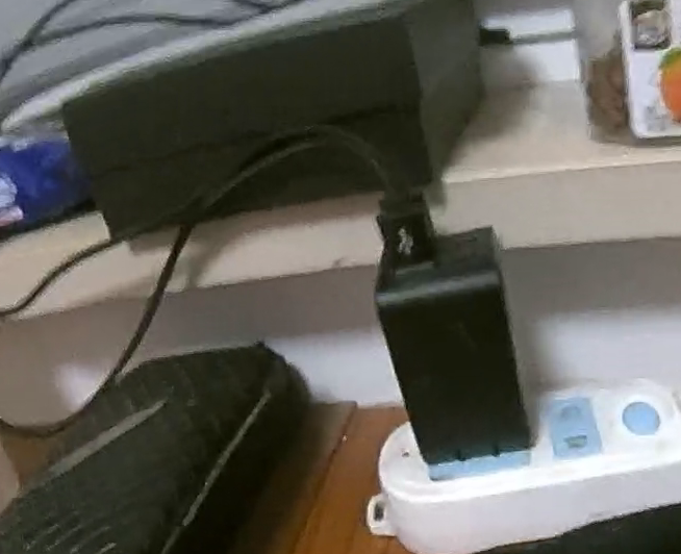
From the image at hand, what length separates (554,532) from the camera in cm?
23.3

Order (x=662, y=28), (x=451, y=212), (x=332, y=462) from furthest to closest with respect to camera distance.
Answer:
(x=332, y=462) > (x=451, y=212) > (x=662, y=28)

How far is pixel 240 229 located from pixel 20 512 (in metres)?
0.123

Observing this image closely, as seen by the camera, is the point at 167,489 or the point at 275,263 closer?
the point at 167,489

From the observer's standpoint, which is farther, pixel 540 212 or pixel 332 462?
pixel 332 462

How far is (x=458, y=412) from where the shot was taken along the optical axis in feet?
0.777

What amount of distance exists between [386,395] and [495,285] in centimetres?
13.1

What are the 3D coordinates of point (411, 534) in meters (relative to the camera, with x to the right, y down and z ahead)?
(0.023, 0.085, 0.248)

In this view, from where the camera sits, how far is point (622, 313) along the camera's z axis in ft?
0.956

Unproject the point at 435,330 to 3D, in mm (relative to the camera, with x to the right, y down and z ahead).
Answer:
(27, 15, 226)

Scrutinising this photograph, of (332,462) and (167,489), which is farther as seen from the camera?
(332,462)

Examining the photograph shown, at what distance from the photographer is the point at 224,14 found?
34.2 centimetres

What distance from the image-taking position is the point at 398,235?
231 millimetres

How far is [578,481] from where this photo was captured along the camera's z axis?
0.228m

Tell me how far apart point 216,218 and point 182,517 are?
102mm

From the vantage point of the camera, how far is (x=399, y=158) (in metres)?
0.239

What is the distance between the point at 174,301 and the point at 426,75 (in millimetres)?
157

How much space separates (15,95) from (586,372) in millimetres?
304

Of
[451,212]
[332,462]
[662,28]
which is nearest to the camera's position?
[662,28]

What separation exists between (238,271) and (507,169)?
0.102 m

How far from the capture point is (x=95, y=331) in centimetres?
35.2

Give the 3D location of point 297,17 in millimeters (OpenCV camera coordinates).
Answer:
(-15, -85, 245)

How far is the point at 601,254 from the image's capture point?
11.15 inches
